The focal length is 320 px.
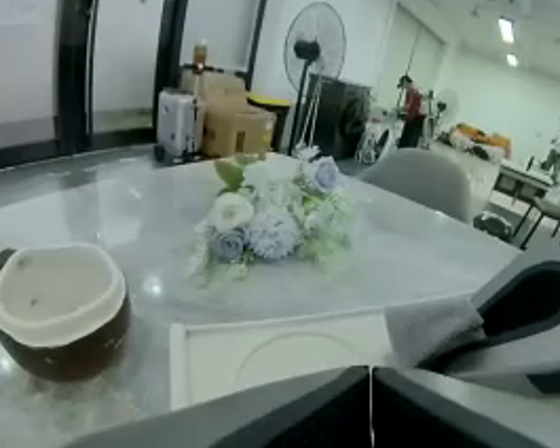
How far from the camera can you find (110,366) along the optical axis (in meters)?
0.24

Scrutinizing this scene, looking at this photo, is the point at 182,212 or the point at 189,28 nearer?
the point at 182,212

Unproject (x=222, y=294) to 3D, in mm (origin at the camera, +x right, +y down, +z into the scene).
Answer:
(-58, 70, 325)

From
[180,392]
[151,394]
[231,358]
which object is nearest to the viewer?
[180,392]

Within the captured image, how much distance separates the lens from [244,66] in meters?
3.15

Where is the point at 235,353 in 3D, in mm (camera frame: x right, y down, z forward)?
(-27, 72, 177)

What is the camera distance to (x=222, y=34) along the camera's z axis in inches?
110.14

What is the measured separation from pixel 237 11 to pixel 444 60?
12.442ft

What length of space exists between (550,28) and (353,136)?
3.07 m

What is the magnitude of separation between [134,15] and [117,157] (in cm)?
108.7

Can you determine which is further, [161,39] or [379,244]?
[161,39]

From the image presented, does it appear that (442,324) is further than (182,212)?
No

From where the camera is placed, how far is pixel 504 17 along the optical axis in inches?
120.94

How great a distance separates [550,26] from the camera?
2.68 m

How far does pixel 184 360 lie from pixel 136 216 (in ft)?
1.03

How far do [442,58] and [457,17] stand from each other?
0.81 m

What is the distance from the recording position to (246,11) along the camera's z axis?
2833 millimetres

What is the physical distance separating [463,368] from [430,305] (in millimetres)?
39

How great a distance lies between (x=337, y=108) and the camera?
3026 millimetres

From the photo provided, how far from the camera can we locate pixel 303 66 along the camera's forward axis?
8.276ft

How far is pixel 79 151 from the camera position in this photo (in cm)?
241.2

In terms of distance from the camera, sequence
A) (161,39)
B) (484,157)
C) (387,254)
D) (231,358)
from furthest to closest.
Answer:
(484,157) > (161,39) > (387,254) > (231,358)

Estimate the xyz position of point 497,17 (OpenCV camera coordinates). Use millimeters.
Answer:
(2817, -2898, 3214)
